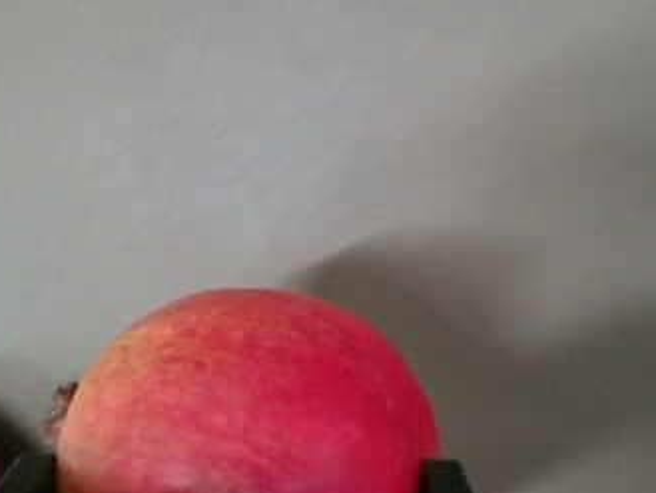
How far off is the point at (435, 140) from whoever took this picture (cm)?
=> ~21.0 cm.
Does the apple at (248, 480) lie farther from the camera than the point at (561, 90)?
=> No.
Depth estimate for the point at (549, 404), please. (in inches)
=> ~8.5 in.
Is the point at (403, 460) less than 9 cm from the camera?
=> No.
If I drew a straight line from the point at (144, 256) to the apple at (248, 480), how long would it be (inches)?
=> ~4.7 in.
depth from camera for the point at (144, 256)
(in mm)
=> ~238 mm.
